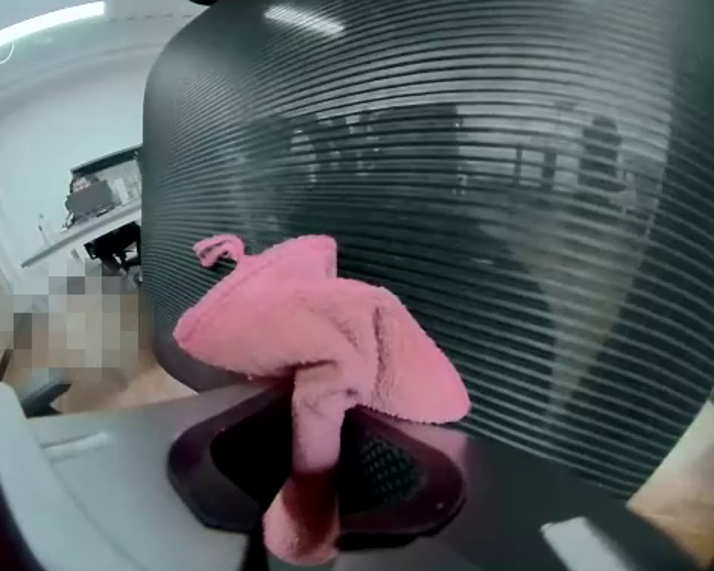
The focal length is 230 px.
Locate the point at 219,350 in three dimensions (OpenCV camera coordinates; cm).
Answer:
(-5.1, 2.5, 7.5)

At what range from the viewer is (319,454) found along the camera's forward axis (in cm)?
8.5

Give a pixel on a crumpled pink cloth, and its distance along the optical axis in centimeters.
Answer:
(309, 328), 8.1 centimeters

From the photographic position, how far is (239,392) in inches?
2.77

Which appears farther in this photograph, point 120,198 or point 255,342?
point 120,198

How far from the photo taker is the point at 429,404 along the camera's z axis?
0.084 m

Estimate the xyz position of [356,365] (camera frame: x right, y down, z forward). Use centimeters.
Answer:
(0.0, 3.0, 8.4)

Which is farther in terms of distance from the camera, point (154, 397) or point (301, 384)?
point (154, 397)

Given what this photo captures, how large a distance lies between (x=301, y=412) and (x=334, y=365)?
0.024 m

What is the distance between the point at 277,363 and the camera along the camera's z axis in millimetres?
81

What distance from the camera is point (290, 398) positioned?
8.1 centimetres

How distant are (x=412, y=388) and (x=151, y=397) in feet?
4.155

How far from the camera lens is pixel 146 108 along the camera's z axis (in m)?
0.151

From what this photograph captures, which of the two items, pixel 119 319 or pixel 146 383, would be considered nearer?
pixel 146 383

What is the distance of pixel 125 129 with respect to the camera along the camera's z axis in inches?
61.49

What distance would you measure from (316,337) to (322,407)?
1.11 inches

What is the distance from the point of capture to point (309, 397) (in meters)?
0.081

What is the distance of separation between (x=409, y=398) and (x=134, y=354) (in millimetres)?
1588
